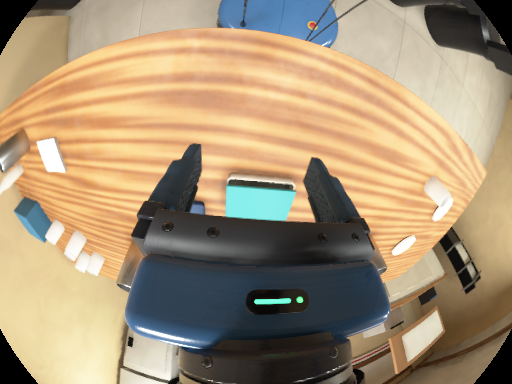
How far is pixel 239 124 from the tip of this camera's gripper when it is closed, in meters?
0.219

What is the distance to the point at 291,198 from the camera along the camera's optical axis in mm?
408

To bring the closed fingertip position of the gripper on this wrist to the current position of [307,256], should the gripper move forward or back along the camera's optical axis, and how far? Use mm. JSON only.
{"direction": "back", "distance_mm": 93}

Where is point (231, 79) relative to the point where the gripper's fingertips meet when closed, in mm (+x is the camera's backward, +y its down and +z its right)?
(-125, -184, -45)

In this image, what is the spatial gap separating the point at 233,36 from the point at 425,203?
0.945 m

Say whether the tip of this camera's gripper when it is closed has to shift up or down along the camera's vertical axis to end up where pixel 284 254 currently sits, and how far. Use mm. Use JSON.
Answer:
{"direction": "down", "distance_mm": 47}

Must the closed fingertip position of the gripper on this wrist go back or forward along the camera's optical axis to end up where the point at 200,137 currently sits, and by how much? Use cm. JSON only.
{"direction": "forward", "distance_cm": 19.7}

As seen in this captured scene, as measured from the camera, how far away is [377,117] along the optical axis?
322 millimetres

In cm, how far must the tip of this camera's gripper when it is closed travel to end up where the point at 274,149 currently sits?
23.8

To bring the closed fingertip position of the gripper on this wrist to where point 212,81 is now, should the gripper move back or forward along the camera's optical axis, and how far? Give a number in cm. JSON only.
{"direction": "forward", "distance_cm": 12.5}

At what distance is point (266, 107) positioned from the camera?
0.316 metres

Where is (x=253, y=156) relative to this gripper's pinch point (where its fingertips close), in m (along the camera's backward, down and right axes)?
(-0.233, -0.054, -0.005)

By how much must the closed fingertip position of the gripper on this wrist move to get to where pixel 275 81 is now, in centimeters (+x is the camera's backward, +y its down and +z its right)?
(-13.1, -18.3, 3.7)

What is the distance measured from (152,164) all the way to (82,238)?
0.753m

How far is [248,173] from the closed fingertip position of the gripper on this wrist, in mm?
263

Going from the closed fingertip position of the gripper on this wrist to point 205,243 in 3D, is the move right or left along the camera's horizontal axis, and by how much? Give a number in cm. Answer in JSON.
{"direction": "left", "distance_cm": 1.7}

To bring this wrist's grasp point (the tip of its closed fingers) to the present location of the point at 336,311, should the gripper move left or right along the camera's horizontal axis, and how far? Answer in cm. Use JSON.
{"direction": "right", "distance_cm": 2.5}

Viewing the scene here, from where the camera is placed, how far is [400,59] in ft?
2.331

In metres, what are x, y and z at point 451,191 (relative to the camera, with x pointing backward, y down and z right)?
(-0.509, -0.003, 1.045)

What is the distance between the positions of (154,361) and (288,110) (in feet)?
9.132
